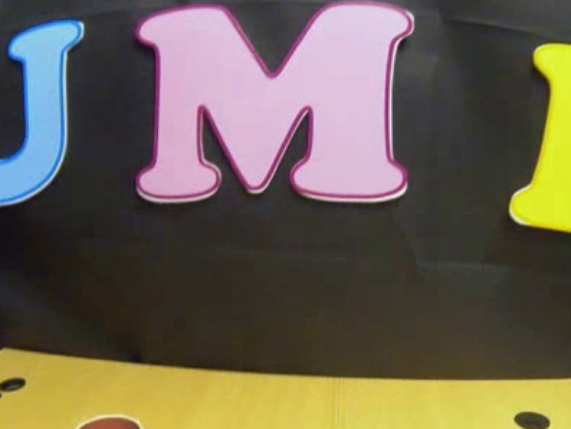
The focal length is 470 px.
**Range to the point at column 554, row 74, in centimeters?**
54.8 centimeters

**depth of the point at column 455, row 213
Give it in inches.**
24.0 inches

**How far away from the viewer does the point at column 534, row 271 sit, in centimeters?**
60.9 centimeters

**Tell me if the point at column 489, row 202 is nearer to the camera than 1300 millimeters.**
Yes

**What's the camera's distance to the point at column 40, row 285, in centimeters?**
71.8 centimeters

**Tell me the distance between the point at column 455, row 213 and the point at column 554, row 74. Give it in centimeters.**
27.8 centimeters

